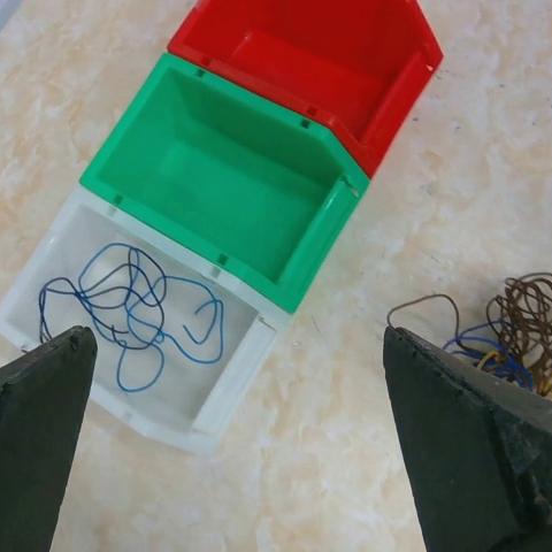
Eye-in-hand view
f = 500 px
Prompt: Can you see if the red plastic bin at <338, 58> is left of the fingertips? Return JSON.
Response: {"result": false}

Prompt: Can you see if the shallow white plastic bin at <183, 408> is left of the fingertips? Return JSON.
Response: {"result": true}

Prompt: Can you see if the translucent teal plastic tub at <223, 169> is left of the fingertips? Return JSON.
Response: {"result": true}

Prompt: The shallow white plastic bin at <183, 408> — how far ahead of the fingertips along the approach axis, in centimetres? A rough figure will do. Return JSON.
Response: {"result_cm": 9}

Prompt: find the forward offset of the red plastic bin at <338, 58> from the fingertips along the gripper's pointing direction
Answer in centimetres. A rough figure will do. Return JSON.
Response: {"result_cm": 35}

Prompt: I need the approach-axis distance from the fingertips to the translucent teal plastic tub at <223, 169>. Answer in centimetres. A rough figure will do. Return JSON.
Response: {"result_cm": 27}

